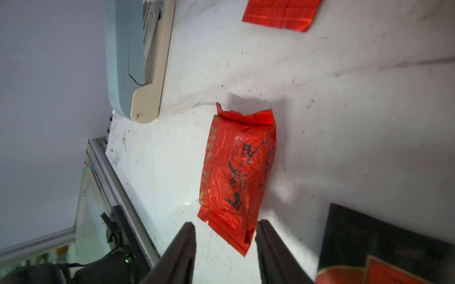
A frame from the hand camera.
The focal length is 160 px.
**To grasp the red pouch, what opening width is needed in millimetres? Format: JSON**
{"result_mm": 53}

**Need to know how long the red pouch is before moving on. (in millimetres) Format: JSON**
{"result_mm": 90}

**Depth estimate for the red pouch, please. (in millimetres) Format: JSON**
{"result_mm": 109}

